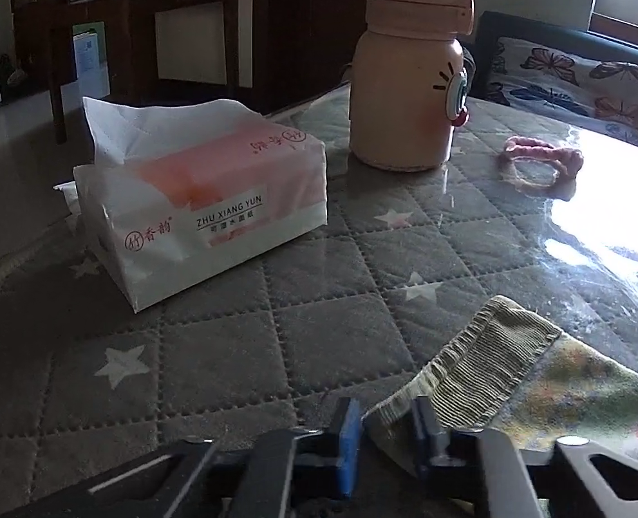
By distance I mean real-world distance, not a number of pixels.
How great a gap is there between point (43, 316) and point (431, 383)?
194mm

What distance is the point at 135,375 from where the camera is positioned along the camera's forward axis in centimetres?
18.8

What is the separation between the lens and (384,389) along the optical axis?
18.4cm

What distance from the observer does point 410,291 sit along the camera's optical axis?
236 millimetres

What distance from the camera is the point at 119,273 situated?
0.21 meters

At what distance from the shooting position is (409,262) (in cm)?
25.6

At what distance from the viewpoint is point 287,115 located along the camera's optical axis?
460 mm

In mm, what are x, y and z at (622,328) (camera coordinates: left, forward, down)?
(-156, 210, 35)

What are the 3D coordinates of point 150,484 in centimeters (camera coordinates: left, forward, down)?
(3.3, 7.9, 4.1)

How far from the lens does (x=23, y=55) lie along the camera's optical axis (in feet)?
11.27

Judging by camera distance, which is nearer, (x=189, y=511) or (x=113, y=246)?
(x=189, y=511)

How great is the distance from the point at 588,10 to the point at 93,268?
6.467 feet

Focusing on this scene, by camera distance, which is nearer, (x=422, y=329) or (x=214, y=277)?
(x=422, y=329)

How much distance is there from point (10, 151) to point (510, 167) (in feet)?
9.50

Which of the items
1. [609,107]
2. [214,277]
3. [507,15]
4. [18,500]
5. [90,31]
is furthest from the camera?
[90,31]

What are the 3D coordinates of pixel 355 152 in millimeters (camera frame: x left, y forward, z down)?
(-27, 367, -84)

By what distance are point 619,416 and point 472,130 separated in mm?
345

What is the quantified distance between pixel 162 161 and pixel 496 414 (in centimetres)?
18.5

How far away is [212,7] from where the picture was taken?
235.1 centimetres

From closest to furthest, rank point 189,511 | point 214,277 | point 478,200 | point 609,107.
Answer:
point 189,511 → point 214,277 → point 478,200 → point 609,107

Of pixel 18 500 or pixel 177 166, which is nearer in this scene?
pixel 18 500

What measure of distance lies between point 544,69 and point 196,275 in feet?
5.44

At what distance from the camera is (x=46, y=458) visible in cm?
15.2
